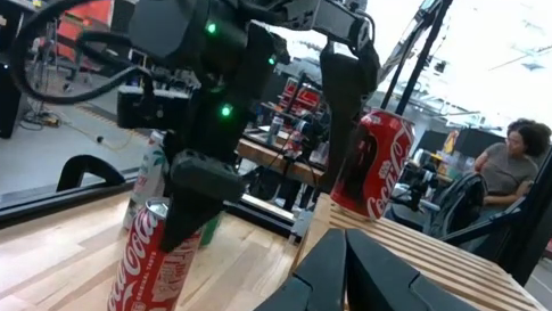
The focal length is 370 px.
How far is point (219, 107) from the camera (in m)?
0.32
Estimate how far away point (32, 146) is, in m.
3.12
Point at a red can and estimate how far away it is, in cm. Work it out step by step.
Position in the image: (382, 139)
Endpoints: (355, 212), (392, 114)
Apparent span = √((392 − 355)² + (212 − 114)²) = 105 px
True span ≈ 13.0 cm
Distance = focal length × true span ÷ apparent span = 370 × 13.0 ÷ 105 = 45.8 cm
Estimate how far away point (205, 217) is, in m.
0.33
